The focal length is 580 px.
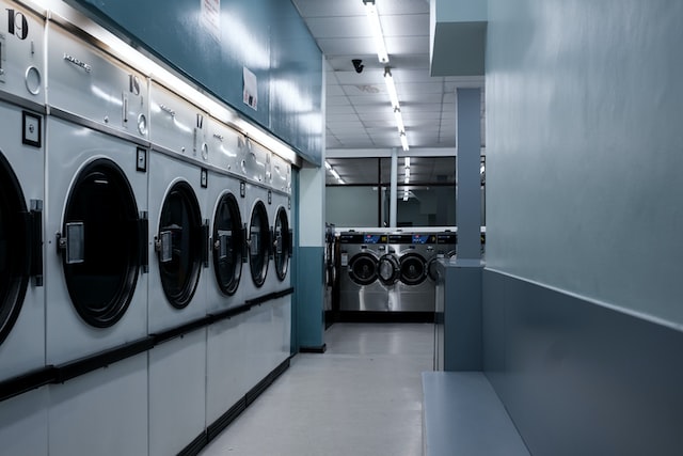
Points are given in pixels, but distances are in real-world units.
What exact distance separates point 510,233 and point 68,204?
1992 millimetres

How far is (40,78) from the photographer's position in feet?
7.59

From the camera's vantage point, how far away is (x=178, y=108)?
3.66m

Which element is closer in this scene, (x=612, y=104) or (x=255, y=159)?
(x=612, y=104)

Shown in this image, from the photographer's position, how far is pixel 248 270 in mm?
5086

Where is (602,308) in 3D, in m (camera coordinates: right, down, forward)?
(0.56, 0.17, 1.26)

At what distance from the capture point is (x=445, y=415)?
282 centimetres

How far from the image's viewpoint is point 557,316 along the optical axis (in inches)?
66.2

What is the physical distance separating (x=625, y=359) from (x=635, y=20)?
26.2 inches

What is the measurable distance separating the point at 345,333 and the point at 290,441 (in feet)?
16.8

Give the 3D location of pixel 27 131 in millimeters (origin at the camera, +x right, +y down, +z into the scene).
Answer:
(-1200, -367, 2229)

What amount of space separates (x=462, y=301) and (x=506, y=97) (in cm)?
159

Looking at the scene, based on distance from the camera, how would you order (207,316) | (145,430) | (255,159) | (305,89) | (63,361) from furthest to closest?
1. (305,89)
2. (255,159)
3. (207,316)
4. (145,430)
5. (63,361)

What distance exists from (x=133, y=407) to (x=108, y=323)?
0.55 metres

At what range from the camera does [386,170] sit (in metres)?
19.1

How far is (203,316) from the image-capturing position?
4.03 m

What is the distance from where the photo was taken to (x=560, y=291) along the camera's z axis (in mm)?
1656

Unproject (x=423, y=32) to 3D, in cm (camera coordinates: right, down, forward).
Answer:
(91, -217, 650)

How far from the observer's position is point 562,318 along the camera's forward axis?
1617mm

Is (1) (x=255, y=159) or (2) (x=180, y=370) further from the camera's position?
(1) (x=255, y=159)

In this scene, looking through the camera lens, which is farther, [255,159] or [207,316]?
[255,159]

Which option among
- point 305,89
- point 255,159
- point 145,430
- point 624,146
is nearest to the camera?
point 624,146

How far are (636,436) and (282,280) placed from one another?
5.44 metres
